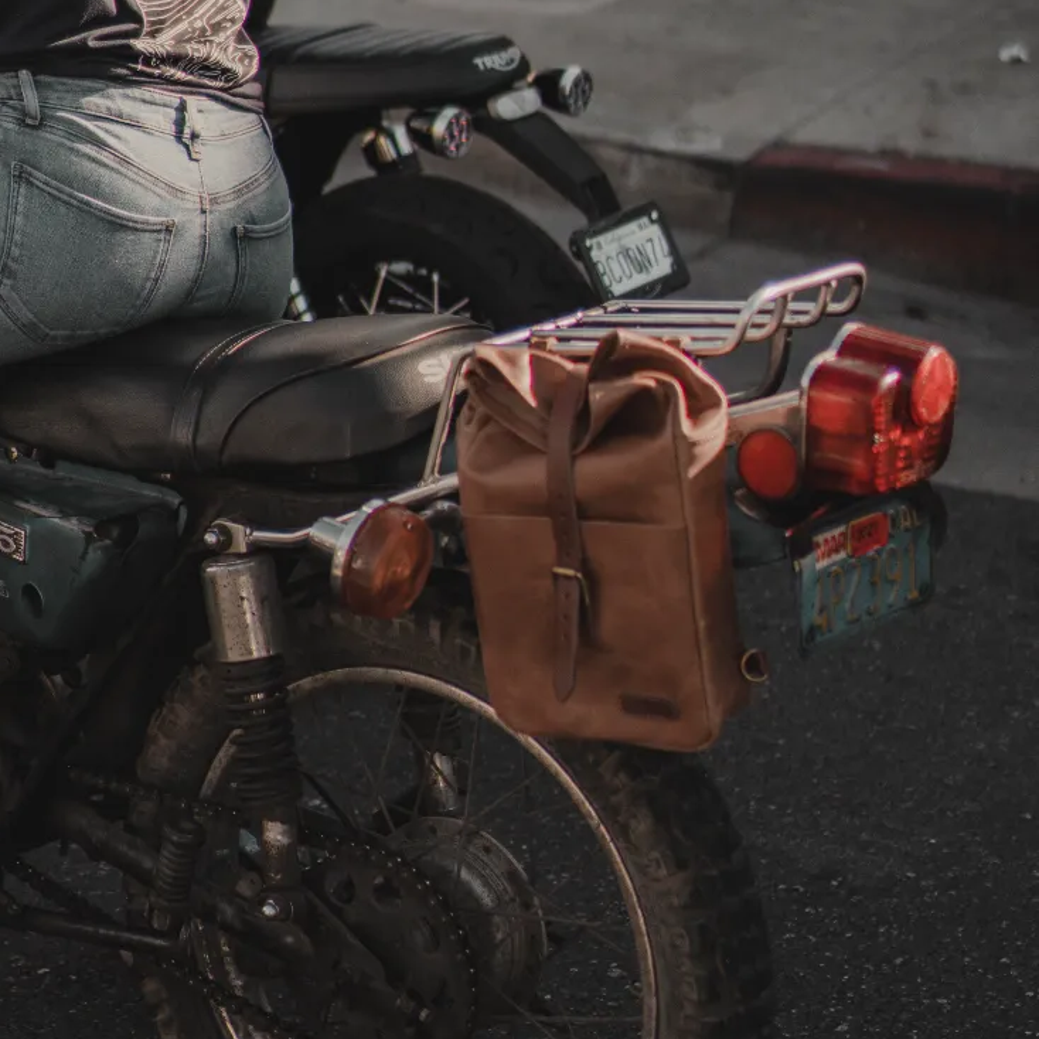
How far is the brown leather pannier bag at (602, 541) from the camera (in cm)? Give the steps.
Edge pixels: (612, 330), (638, 747)
Actual size ≈ 37.6 cm
Size in the image = √((638 − 612)² + (747 − 330)²) = 418 px
Focal length ≈ 3000 px
Distance from the camera = focal length × actual size / size in the image = 3000 × 37.6 / 418 = 269.9 cm
